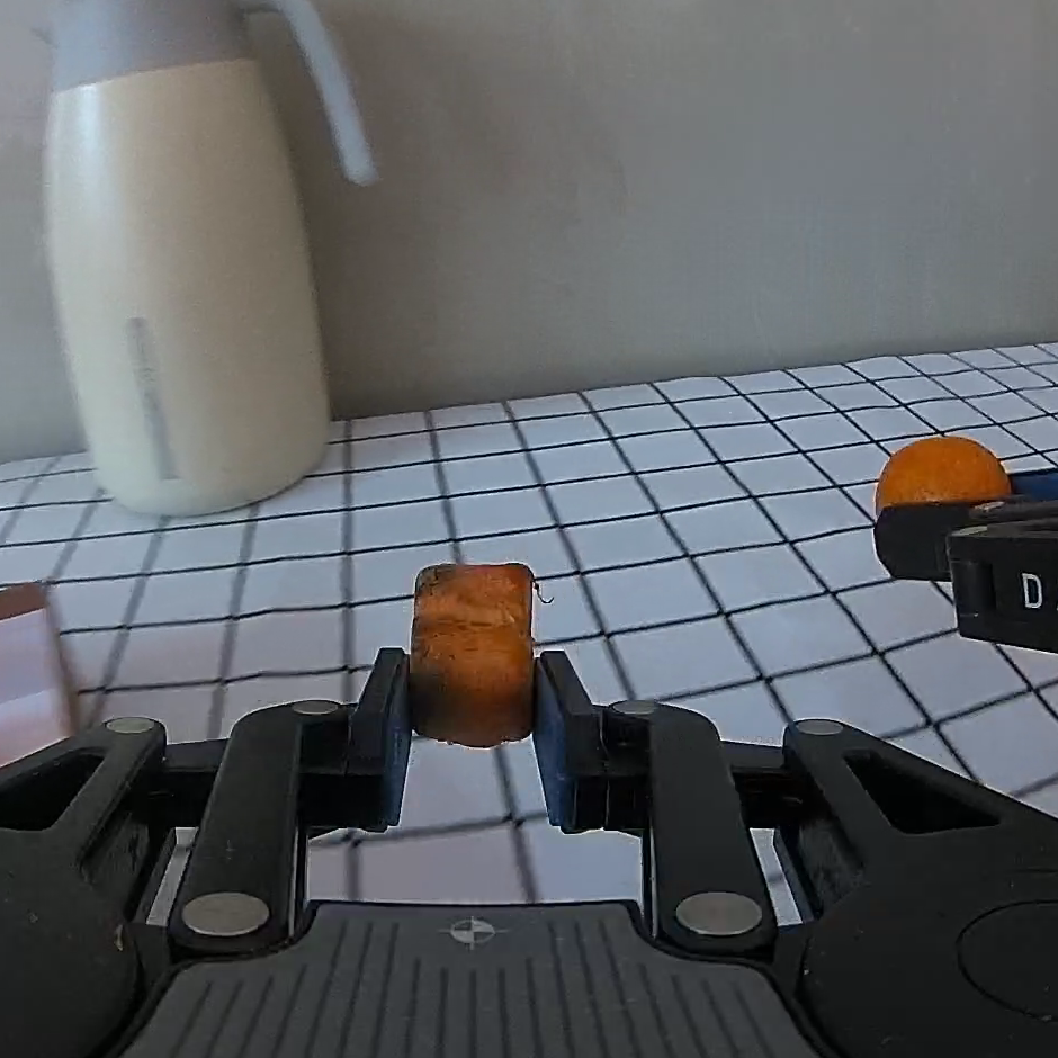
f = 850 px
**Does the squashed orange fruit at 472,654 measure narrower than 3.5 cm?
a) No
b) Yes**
b

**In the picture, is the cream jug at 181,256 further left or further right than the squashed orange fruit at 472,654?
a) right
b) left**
b

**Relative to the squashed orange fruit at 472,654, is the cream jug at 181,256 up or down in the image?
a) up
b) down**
a

